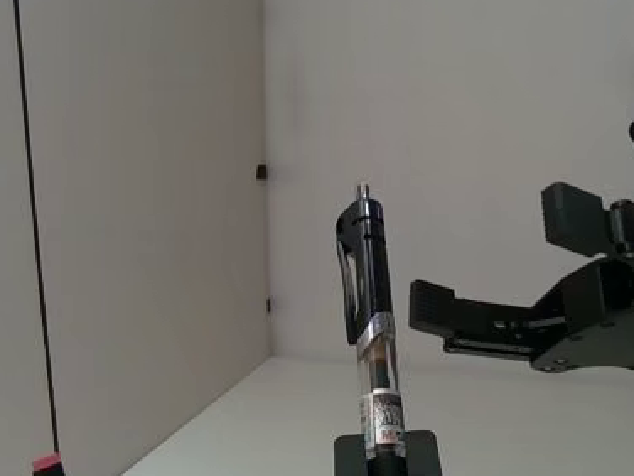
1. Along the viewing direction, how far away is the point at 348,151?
~0.826 m.
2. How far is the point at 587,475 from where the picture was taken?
~0.597 m.
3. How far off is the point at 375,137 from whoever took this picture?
~0.812 m.
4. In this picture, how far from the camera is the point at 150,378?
~0.654 m.
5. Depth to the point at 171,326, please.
~0.681 m.
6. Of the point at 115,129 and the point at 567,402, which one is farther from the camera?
The point at 567,402.
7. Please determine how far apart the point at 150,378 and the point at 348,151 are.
~0.359 m.
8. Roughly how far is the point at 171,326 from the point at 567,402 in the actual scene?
~0.454 m.
